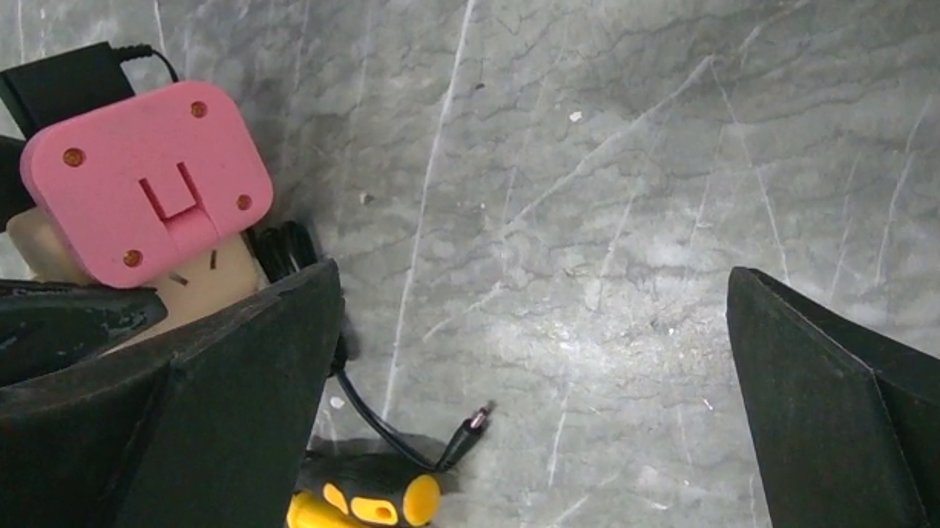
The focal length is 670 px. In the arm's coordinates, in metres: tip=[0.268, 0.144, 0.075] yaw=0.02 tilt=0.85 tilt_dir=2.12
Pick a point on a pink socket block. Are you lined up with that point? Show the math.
Pink socket block: pixel (144, 175)
Spot straight below the gripper: (648, 226)
Error right in the picture ≈ -0.150 m
Error up in the picture ≈ 0.015 m
Picture right, in the arm's axes = (cos(yaw), sin(yaw)) = (cos(0.02), sin(0.02)) = (1.000, 0.020)
Picture up, in the arm's axes = (-sin(yaw), cos(yaw)) = (-0.020, 1.000)
Move = error right * picture right + error up * picture up = -0.150 * (1.000, 0.020) + 0.015 * (-0.020, 1.000) = (-0.150, 0.012) m
New position = tip + move = (0.268, 0.144) + (-0.150, 0.012) = (0.118, 0.156) m
Length of the move = sqrt((-0.150)^2 + 0.012^2) = 0.150 m
Lined up (within 0.02 m)? 0.150 >= 0.02, so no
